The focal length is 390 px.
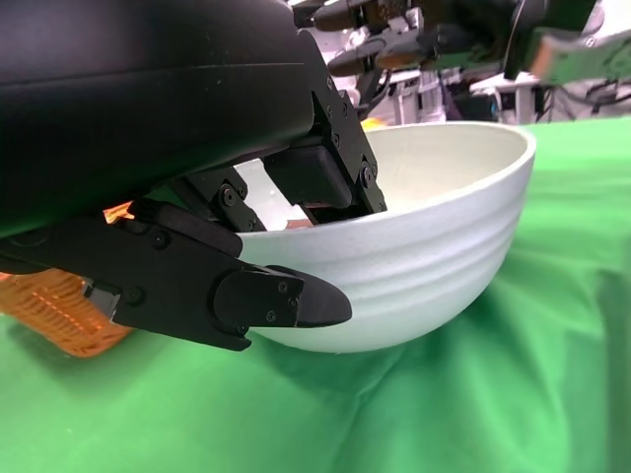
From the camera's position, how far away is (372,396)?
0.613 feet

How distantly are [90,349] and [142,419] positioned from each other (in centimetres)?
9.3

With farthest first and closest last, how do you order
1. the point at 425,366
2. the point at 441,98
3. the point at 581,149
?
the point at 441,98, the point at 581,149, the point at 425,366

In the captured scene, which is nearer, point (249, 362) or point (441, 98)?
point (249, 362)

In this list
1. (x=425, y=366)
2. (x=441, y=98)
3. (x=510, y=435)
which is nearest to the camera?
(x=510, y=435)

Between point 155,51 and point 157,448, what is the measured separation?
0.18m

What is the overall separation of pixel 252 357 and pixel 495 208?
162mm

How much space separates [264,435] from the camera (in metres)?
0.18

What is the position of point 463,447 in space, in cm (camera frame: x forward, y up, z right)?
(15.3, -8.4, 5.7)

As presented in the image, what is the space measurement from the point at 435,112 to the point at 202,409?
2.86 metres

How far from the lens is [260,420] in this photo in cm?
18.6

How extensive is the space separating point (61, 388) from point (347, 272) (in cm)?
22.0

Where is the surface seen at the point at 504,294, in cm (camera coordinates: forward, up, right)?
(23.8, -3.5, 11.3)

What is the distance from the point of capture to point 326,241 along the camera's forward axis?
122 mm

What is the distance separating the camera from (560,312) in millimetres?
215

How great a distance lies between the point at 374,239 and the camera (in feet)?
0.40

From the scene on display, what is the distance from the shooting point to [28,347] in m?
0.29

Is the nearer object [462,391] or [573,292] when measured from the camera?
[462,391]

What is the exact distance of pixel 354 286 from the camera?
0.13m

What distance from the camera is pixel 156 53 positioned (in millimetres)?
60

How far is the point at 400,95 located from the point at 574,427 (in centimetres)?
326.7

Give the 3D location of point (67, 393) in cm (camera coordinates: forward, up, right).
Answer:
(23.4, -9.6, -15.5)

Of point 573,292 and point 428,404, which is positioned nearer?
point 428,404
